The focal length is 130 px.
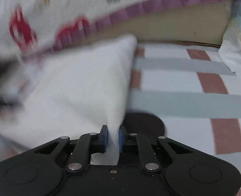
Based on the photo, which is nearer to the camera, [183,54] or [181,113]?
[181,113]

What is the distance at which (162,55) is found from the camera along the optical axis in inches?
13.48

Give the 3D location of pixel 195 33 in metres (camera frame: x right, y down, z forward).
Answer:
(0.275, -0.230, 0.378)

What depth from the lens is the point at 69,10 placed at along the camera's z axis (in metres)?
0.387

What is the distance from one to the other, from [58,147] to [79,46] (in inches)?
20.04

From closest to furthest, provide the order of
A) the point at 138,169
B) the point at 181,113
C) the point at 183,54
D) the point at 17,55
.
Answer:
the point at 138,169 < the point at 181,113 < the point at 183,54 < the point at 17,55

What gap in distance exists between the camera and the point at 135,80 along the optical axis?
28.8 cm

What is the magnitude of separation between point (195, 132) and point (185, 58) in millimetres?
224

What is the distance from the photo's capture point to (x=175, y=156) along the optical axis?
63 mm

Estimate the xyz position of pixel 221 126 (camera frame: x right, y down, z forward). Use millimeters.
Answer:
(167, 46, 164)

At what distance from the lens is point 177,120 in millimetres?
196

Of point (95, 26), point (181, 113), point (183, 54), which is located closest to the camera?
point (181, 113)

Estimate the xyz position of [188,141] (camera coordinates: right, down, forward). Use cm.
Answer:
(10.0, 6.3, 16.5)

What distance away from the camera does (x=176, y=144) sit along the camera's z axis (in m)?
0.081

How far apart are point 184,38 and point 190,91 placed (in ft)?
0.929

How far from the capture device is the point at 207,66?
0.896 feet

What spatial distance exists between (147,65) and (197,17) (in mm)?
275

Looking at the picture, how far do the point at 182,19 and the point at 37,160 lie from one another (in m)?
0.494

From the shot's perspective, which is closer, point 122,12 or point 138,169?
point 138,169

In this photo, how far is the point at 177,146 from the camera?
0.254 ft

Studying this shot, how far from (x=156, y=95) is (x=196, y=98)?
0.080m

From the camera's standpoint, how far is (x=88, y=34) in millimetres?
451

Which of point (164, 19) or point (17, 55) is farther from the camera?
point (17, 55)
